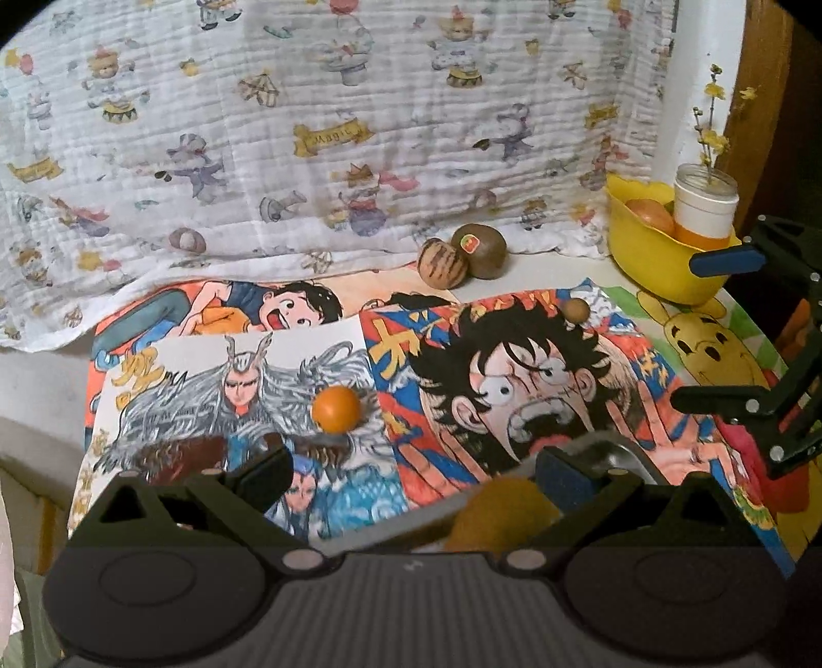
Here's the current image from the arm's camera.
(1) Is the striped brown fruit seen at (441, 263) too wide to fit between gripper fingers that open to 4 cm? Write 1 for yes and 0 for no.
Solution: 1
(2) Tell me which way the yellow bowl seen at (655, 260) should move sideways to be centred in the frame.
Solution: left
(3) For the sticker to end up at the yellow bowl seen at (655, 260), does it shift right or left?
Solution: right
